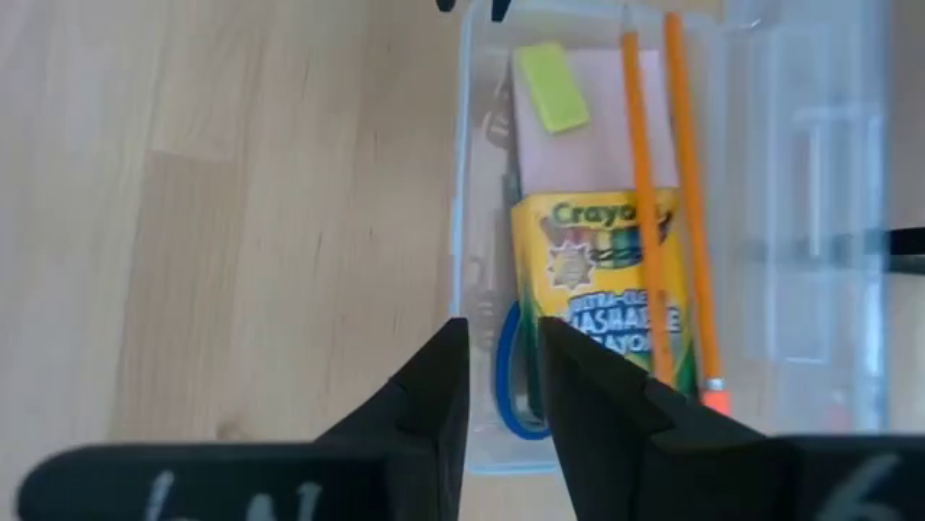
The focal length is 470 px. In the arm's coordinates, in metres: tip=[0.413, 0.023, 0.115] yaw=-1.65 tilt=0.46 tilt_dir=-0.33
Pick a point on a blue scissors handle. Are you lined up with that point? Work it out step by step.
Blue scissors handle: at (505, 384)
Going straight down, the gripper lands at: (450, 318)
Offset right in the image ≈ 0.026 m
Offset up in the image ≈ -0.031 m
Image right, in the arm's axes = (cos(yaw), sin(yaw)) = (cos(-1.65), sin(-1.65)) = (-0.079, -0.997)
Image up, in the arm's axes = (-sin(yaw), cos(yaw)) = (0.997, -0.079)
Move = offset right * image right + offset up * image up = 0.026 * (-0.079, -0.997) + (-0.031) * (0.997, -0.079) = (-0.033, -0.023) m
Target = tip + move = (0.413, 0.023) + (-0.033, -0.023) = (0.380, 0.000) m
Distance to move = sqrt((-0.033)^2 + (-0.023)^2) = 0.040 m
Lined up (within 0.02 m)? 0.040 >= 0.02, so no
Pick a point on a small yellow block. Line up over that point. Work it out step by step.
Small yellow block: at (549, 84)
Going straight down, the gripper lands at: (450, 318)
Offset right in the image ≈ 0.047 m
Offset up in the image ≈ 0.116 m
Image right, in the arm's axes = (cos(yaw), sin(yaw)) = (cos(-1.65), sin(-1.65)) = (-0.079, -0.997)
Image up, in the arm's axes = (-sin(yaw), cos(yaw)) = (0.997, -0.079)
Move = offset right * image right + offset up * image up = 0.047 * (-0.079, -0.997) + 0.116 * (0.997, -0.079) = (0.112, -0.056) m
Target = tip + move = (0.413, 0.023) + (0.112, -0.056) = (0.525, -0.033) m
Distance to move = sqrt(0.112^2 + (-0.056)^2) = 0.125 m
Already lined up (within 0.02 m)? 0.125 >= 0.02, so no
